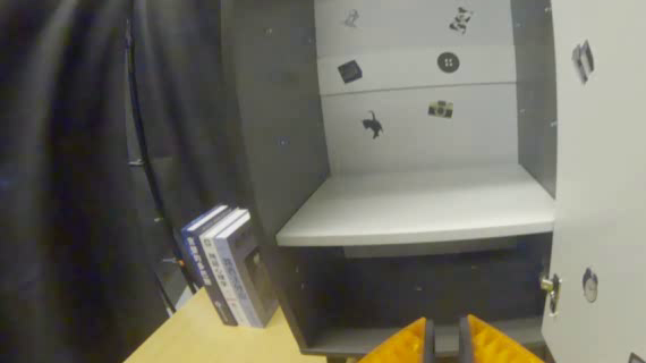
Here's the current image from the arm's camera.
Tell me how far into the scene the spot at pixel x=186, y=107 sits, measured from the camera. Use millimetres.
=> 904 mm
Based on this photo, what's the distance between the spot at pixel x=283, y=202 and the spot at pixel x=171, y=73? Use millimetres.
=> 631 mm
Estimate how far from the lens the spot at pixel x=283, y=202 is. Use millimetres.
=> 497 mm
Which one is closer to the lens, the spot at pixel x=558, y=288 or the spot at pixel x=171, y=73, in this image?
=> The spot at pixel x=558, y=288
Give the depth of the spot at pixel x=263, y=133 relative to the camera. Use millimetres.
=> 454 mm
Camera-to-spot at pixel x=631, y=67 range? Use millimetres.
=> 175 mm
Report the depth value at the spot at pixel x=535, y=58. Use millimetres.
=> 425 mm
